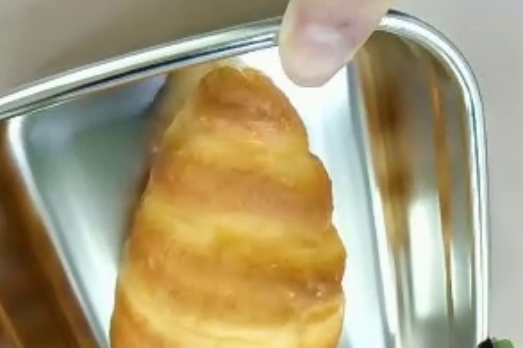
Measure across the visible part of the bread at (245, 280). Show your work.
Physical size ≈ 6.0 cm
Edge pixels: (122, 263), (343, 295)
Apparent size = √((343 − 122)² + (295 − 263)²) = 223 px
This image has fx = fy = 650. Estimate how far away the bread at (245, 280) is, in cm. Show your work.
Distance from the camera = focal length × physical size ÷ apparent size = 650 × 6.0 ÷ 223 = 17.5 cm
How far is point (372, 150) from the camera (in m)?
0.195
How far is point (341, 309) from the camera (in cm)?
17.6
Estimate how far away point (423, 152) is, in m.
0.178
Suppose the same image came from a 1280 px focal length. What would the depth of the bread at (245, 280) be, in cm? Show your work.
Distance from the camera = focal length × physical size ÷ apparent size = 1280 × 6.0 ÷ 223 = 34.4 cm
